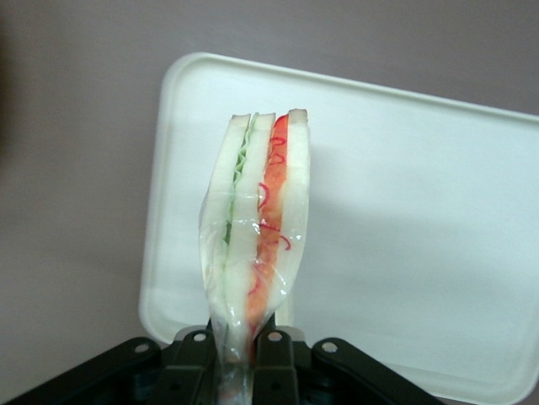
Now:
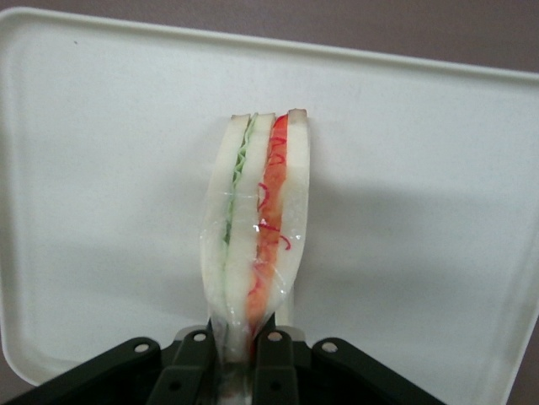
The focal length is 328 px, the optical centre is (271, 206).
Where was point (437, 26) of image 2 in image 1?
[509, 84]
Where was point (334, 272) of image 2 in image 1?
[412, 264]
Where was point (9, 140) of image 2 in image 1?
[175, 146]
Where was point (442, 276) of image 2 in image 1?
[496, 272]
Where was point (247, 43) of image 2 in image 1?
[367, 87]
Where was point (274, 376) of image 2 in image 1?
on the gripper
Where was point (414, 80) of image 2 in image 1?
[488, 122]
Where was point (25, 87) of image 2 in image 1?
[195, 107]
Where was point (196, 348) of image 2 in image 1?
on the gripper
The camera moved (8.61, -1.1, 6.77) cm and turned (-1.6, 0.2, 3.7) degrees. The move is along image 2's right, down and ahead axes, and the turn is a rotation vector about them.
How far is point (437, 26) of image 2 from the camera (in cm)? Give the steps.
Match in image 1: (509, 84)
Lens distortion: small
Without the rotation = (509, 84) rotated by (1.6, -0.2, -3.7) degrees = (501, 59)
Disparity in x = 501 - 437 = 64 px
Pixels from centre = 501 - 271 = 230 px
Depth = (focal length × move right - pixels from centre × move ahead) / disparity = (328 × 8.61 - 230 × 6.77) / 64 = (2824.08 - 1557.1) / 64 = 1266.98 / 64 = 19.8 cm
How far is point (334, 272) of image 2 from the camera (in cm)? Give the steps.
Match in image 1: (412, 264)
Lens distortion: small
Without the rotation = (412, 264) rotated by (1.6, -0.2, -3.7) degrees = (413, 245)
Disparity in x = 413 - 334 = 79 px
Pixels from centre = 413 - 271 = 142 px
Depth = (focal length × move right - pixels from centre × move ahead) / disparity = (328 × 8.61 - 142 × 6.77) / 79 = (2824.08 - 961.34) / 79 = 1862.74 / 79 = 23.6 cm
